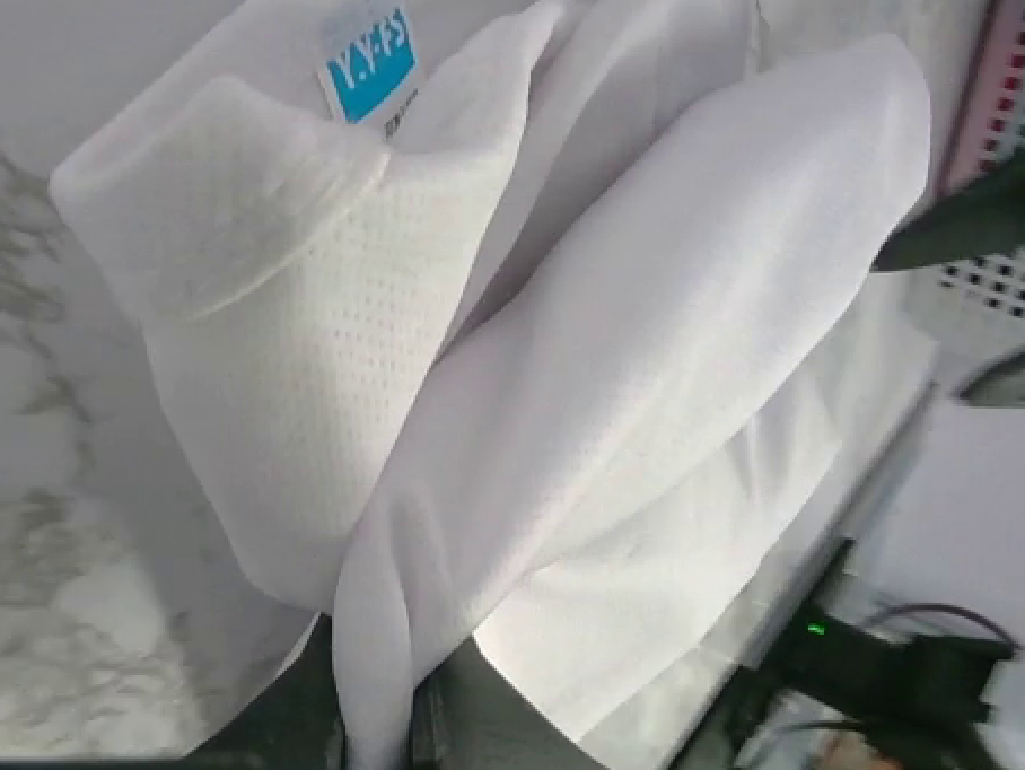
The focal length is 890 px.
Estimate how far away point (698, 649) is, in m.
0.49
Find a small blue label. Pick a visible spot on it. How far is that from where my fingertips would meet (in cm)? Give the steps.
Where the fingertips would meet: pixel (393, 600), depth: about 14.9 cm
Small blue label: pixel (373, 66), depth: about 14.7 cm
Forward = object depth - fingertip depth = 14.7 - 14.9 = -0.2 cm
Right of the fingertips: about -0.3 cm
Down from the fingertips: about -8.9 cm
Straight-line distance = sqrt(forward^2 + right^2 + down^2) = sqrt((-0.2)^2 + (-0.3)^2 + (-8.9)^2) = 8.9 cm
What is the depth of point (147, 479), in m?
0.15
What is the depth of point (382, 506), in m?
0.12
